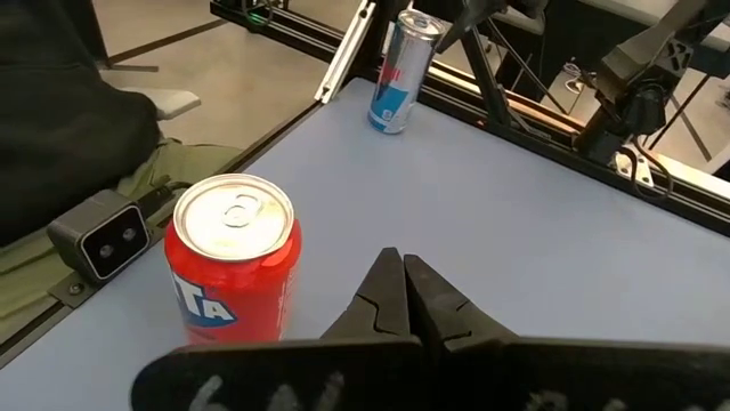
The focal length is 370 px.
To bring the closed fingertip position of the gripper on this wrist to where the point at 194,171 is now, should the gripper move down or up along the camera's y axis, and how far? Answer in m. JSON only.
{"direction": "up", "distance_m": 0.052}

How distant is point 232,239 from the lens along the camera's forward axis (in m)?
0.167

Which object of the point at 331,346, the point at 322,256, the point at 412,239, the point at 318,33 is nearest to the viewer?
the point at 331,346

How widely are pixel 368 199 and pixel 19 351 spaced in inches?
10.91

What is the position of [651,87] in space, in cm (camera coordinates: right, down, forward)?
(32.9, -14.1, 42.9)

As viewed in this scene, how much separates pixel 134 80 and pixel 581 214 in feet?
6.700

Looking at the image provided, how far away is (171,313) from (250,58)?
2.271m

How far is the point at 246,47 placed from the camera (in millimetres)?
2309

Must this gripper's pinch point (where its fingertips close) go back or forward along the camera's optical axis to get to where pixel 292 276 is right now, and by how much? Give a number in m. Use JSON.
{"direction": "forward", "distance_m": 0.082}

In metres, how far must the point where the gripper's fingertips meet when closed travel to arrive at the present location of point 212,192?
0.117

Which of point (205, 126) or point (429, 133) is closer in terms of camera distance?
point (429, 133)

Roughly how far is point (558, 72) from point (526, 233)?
2.003ft

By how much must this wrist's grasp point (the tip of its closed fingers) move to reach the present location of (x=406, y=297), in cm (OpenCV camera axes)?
(-0.3, 0.1, -2.9)

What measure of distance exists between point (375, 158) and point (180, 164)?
206 millimetres

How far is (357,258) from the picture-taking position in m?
0.322

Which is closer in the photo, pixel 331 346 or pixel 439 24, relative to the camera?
pixel 331 346

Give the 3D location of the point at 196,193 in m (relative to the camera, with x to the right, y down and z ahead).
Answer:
(-0.084, -0.007, 0.178)

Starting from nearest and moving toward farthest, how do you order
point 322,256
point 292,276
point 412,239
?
point 292,276 < point 322,256 < point 412,239

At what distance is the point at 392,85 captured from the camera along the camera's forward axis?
0.434m

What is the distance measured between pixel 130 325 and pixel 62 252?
68mm

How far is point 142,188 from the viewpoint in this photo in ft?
1.017

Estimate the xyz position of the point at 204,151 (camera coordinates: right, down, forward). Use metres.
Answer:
(-0.167, -0.057, 0.371)

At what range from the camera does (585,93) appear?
50.2 centimetres

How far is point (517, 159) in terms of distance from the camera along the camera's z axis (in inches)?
20.17

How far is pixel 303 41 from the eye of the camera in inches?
22.77

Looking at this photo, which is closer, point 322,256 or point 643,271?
point 322,256

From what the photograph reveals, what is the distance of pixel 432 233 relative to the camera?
36.9cm
